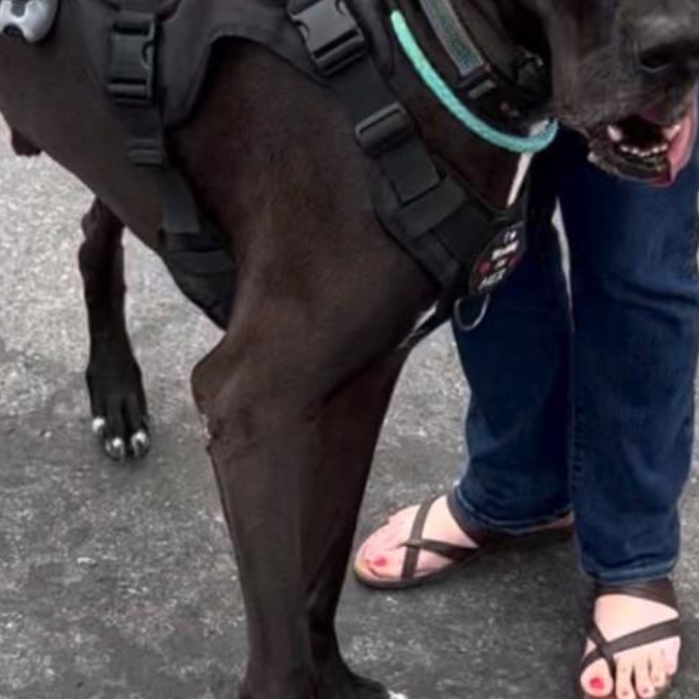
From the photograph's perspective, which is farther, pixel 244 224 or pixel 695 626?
pixel 695 626

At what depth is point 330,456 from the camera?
2.72m

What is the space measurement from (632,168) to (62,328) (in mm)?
1911

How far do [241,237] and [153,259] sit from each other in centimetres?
155

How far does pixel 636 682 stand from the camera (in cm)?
301

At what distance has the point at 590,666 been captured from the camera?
3.05 metres

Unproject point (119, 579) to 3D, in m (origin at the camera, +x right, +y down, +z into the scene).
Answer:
(-0.39, 0.39, 3.27)

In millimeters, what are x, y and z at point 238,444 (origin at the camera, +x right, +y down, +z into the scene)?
(-145, 124, 2497)

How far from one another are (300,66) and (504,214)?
0.32m

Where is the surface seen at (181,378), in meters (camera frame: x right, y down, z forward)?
(-0.33, 0.06, 3.77)

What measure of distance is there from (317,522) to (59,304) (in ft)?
4.52

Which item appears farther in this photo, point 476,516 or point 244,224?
point 476,516

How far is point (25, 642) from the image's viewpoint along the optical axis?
124 inches

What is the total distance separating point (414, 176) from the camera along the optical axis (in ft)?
7.78

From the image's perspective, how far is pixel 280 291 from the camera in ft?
8.10

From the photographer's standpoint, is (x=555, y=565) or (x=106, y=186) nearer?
(x=106, y=186)

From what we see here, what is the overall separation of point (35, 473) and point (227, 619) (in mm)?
556

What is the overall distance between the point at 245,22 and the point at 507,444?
3.35ft

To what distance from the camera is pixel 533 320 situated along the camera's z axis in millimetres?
3041

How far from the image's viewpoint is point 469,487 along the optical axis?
3277 mm

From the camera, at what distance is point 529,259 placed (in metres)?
2.98
